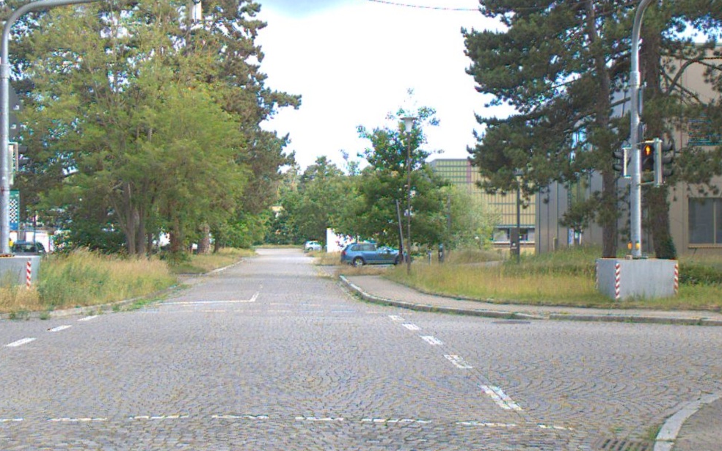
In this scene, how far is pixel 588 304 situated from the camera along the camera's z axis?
2688 centimetres

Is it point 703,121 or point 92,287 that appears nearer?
point 92,287

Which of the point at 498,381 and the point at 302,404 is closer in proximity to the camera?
the point at 302,404

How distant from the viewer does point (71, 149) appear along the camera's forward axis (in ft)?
183

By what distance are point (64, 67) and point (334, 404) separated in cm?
4726

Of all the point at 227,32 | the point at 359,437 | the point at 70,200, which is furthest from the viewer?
the point at 227,32

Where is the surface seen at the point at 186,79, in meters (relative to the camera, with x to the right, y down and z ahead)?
(-8.75, -7.00, 59.17)

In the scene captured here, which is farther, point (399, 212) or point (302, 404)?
point (399, 212)

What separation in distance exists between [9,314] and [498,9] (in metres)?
26.4

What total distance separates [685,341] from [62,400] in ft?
33.1

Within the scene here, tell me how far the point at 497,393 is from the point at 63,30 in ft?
153

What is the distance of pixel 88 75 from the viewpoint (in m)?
56.9

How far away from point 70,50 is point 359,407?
164 feet

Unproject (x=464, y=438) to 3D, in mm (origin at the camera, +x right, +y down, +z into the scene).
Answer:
(822, 1633, 9525)

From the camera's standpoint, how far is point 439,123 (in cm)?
5316

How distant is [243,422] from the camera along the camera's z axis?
9785 millimetres

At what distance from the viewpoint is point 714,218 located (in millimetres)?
68596

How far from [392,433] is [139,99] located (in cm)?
4839

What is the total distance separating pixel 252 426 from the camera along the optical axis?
31.4 ft

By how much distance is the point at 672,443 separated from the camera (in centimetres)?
883

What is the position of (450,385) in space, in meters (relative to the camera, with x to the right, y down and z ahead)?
(0.93, 1.59, 12.38)

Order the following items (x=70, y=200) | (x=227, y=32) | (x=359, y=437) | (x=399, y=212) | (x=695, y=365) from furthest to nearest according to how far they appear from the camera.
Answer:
1. (x=227, y=32)
2. (x=70, y=200)
3. (x=399, y=212)
4. (x=695, y=365)
5. (x=359, y=437)

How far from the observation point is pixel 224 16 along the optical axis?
7073 centimetres
